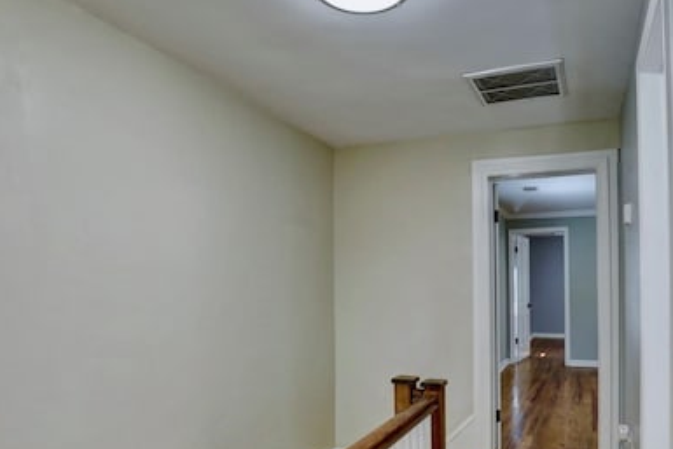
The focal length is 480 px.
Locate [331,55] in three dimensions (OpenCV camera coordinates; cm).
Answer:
(0, -78, 240)

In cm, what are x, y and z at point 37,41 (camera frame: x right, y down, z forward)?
(-103, -63, 198)

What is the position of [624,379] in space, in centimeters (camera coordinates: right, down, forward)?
(175, 94, 259)

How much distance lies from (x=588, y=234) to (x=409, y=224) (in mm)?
4785

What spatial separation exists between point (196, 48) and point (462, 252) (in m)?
2.04

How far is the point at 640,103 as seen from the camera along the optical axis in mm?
1910

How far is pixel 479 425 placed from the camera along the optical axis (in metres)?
3.12

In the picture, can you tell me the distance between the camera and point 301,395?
3.27 m

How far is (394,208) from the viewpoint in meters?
3.65

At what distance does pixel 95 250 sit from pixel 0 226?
1.13 ft

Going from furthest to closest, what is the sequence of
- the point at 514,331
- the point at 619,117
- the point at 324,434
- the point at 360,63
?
the point at 514,331
the point at 324,434
the point at 619,117
the point at 360,63

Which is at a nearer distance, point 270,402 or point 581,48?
point 581,48

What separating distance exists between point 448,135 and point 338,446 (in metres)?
2.49

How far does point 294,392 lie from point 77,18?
90.4 inches

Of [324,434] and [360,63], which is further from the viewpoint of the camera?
[324,434]

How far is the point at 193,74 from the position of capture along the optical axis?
2.64 metres

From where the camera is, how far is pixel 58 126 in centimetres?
201

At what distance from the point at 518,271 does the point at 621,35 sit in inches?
250

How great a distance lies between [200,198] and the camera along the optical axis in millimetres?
2625

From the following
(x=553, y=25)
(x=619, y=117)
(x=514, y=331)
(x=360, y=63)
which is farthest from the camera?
(x=514, y=331)

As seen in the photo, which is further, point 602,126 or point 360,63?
point 602,126

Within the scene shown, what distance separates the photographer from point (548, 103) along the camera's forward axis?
9.28ft

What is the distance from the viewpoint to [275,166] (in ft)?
10.6
